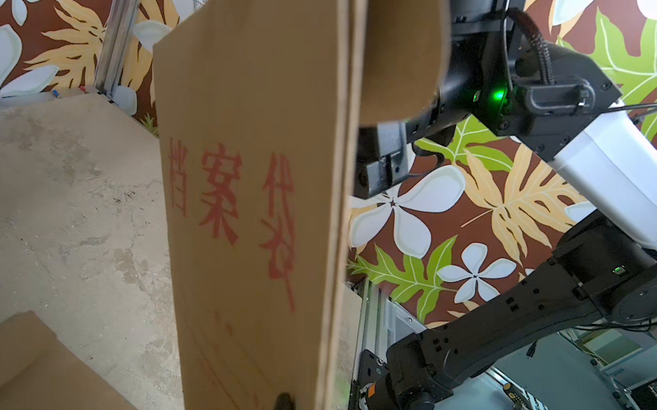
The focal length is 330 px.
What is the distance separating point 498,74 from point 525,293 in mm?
284

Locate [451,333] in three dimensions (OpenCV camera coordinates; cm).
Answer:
(16.3, 16.2, 45.4)

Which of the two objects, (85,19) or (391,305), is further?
(391,305)

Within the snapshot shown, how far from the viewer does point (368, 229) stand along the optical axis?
752mm

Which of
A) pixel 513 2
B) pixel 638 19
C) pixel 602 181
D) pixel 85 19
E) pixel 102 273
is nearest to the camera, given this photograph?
pixel 513 2

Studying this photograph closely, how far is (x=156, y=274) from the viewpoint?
0.458 m

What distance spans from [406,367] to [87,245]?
0.468 m

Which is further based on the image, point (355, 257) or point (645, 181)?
point (355, 257)

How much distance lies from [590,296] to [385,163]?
32.3 cm

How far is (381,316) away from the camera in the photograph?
735 mm

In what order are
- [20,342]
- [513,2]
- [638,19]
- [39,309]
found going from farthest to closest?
[638,19] → [39,309] → [20,342] → [513,2]

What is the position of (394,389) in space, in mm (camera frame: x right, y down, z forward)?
(92, 247, 472)

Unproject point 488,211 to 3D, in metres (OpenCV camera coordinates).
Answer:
(0.309, 0.014, 0.681)

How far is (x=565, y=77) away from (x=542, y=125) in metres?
0.030

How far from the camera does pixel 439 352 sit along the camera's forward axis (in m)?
0.450

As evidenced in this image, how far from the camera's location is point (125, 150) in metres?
0.602

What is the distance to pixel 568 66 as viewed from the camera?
231 millimetres

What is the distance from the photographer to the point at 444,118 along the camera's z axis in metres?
0.238

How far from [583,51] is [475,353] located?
18.29 inches

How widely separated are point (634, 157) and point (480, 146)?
37.6 cm

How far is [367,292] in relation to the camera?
2.518ft

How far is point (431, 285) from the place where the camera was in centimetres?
77.0

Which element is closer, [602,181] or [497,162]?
[602,181]
